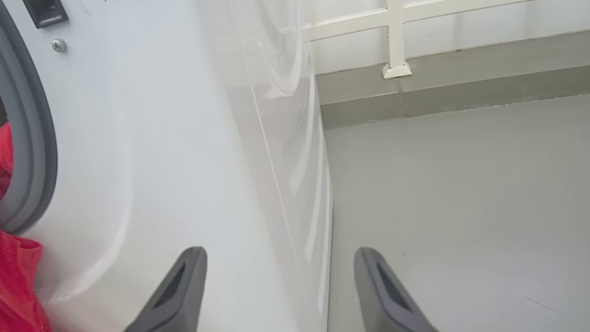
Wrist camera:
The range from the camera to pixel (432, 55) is 44 in.
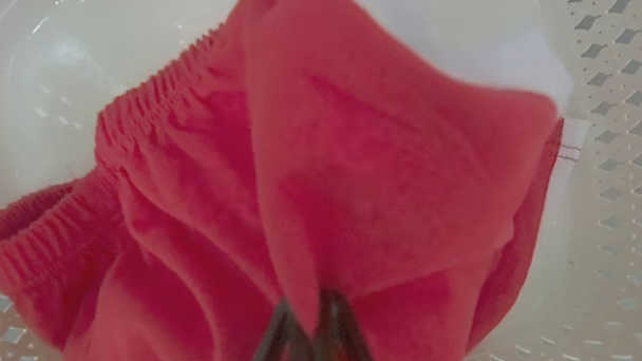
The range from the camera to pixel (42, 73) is 8 in.
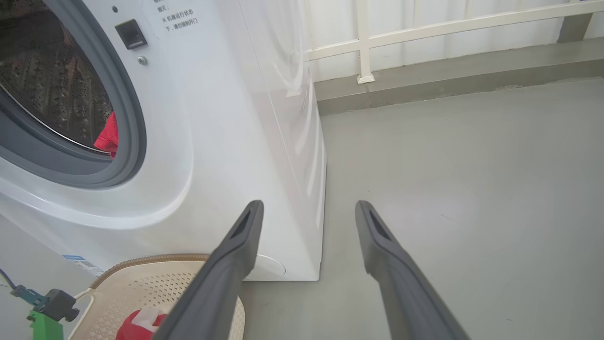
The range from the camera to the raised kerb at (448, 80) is 33 in.
